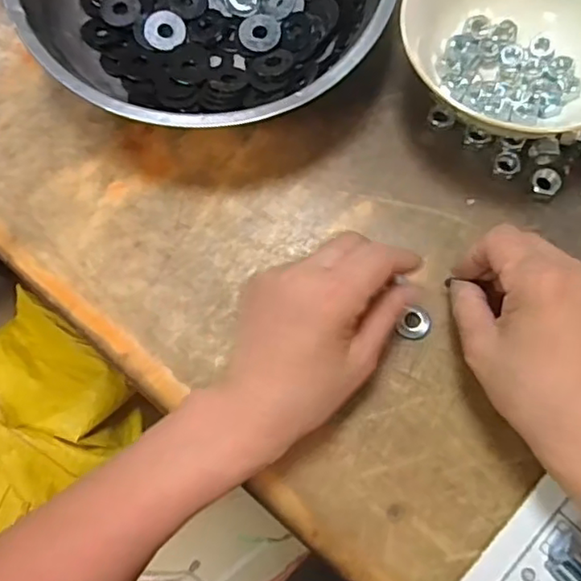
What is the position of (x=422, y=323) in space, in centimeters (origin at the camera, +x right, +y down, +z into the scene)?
(8.0, 1.9, 37.6)

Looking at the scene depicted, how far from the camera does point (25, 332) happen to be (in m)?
0.975

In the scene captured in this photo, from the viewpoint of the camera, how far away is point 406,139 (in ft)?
1.360

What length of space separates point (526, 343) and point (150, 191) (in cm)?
25.7

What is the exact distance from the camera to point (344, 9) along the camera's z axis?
42.1 cm

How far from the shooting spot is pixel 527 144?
402 millimetres

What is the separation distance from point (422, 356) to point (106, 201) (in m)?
0.233

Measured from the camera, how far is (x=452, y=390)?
372 mm

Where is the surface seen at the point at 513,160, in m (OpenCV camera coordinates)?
(0.145, -0.086, 0.397)

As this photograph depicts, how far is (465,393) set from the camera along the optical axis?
1.217 feet

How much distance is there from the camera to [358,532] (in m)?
0.350

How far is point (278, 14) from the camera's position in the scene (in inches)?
17.06

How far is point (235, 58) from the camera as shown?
43.6 cm

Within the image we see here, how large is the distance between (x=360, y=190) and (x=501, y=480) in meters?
0.197

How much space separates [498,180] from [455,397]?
145 mm

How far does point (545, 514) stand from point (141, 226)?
29.7cm

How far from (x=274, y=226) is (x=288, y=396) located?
13.5 centimetres

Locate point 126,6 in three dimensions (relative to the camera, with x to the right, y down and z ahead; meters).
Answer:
(-0.122, -0.212, 0.440)
